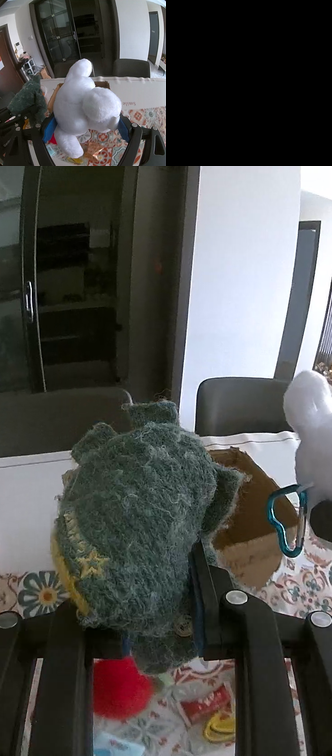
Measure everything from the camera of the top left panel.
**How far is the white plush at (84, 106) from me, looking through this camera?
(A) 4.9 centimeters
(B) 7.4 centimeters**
B

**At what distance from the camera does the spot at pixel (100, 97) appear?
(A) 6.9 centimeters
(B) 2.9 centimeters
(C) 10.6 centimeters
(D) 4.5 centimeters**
A

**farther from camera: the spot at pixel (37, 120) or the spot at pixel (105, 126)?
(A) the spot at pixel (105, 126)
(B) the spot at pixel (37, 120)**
B

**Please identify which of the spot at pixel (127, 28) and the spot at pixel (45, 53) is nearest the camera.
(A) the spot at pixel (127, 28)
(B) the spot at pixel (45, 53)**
A

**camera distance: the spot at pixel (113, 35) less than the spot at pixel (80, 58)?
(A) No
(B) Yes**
B

